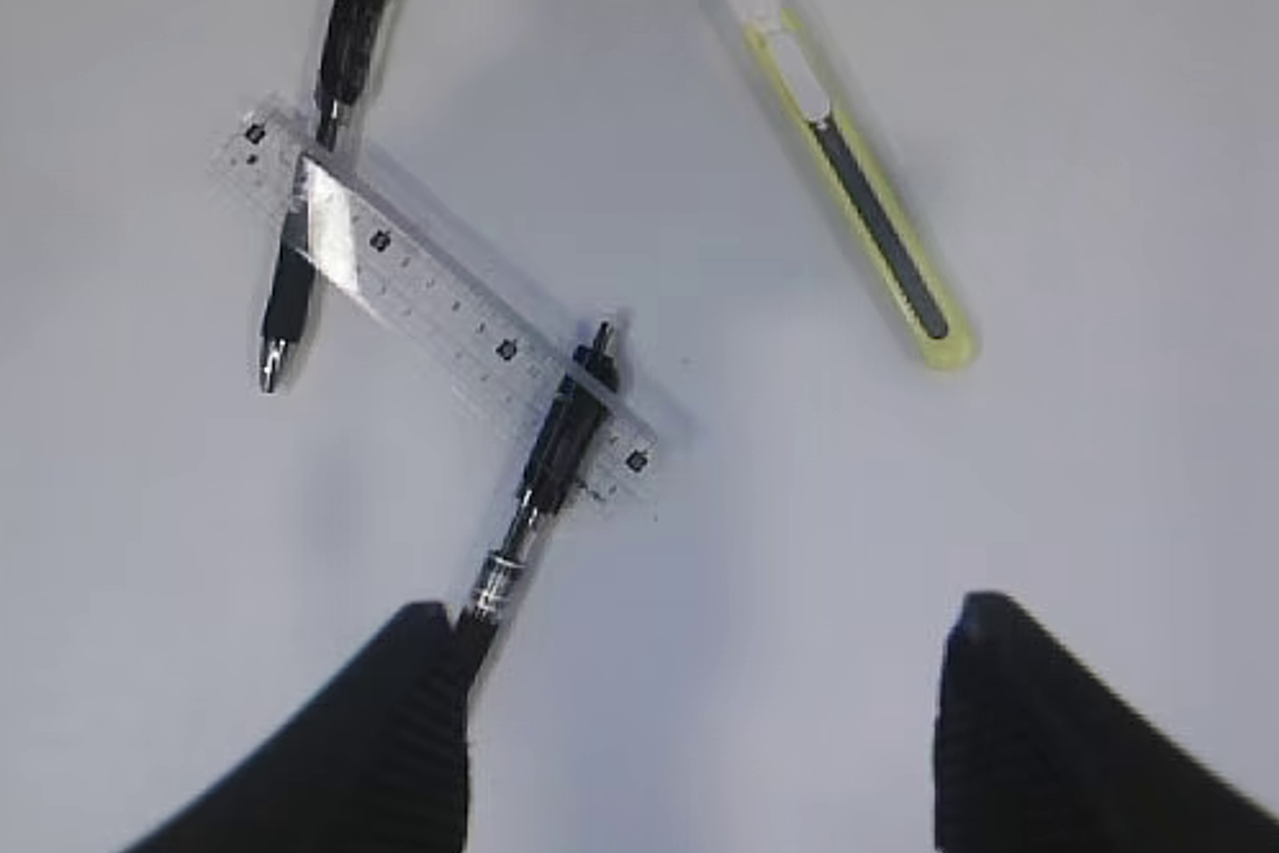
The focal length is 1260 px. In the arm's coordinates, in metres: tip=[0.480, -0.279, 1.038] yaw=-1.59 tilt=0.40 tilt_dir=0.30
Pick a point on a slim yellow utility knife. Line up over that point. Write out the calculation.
Slim yellow utility knife: pixel (776, 34)
Going straight down, the gripper lands at: (785, 415)
Gap right in the image ≈ -0.003 m
Gap up in the image ≈ 0.109 m
Image right, in the arm's axes = (cos(yaw), sin(yaw)) = (cos(-1.59), sin(-1.59)) = (-0.019, -1.000)
Image up, in the arm's axes = (-sin(yaw), cos(yaw)) = (1.000, -0.019)
Move = gap right × image right + gap up × image up = -0.003 × (-0.019, -1.000) + 0.109 × (1.000, -0.019) = (0.109, 0.001) m
Target = tip + move = (0.480, -0.279) + (0.109, 0.001) = (0.589, -0.278) m
Length of the move = √(0.109² + 0.001²) = 0.109 m
Lined up already (within 0.02 m)? 0.109 ≥ 0.02, so no
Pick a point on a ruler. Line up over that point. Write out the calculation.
Ruler: pixel (381, 253)
Going straight down, the gripper lands at: (785, 415)
Gap right in the image ≈ -0.119 m
Gap up in the image ≈ 0.048 m
Image right, in the arm's axes = (cos(yaw), sin(yaw)) = (cos(-1.59), sin(-1.59)) = (-0.019, -1.000)
Image up, in the arm's axes = (-sin(yaw), cos(yaw)) = (1.000, -0.019)
Move = gap right × image right + gap up × image up = -0.119 × (-0.019, -1.000) + 0.048 × (1.000, -0.019) = (0.050, 0.118) m
Target = tip + move = (0.480, -0.279) + (0.050, 0.118) = (0.530, -0.161) m
Length of the move = √(0.050² + 0.118²) = 0.128 m
Lined up already (within 0.02 m)? 0.128 ≥ 0.02, so no
